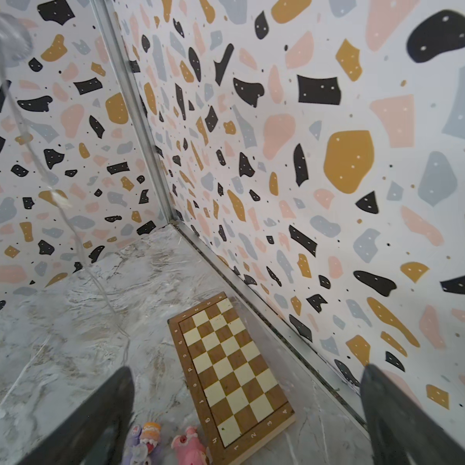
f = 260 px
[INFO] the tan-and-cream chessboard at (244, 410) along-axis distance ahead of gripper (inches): 6
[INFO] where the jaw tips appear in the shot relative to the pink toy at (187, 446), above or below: above
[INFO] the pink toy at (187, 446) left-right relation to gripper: left
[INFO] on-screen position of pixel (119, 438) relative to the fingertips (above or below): below
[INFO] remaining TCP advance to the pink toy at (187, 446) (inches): 5
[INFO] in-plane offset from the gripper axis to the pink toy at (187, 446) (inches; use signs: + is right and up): (-3, -12)
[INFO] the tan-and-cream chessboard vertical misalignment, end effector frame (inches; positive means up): -11
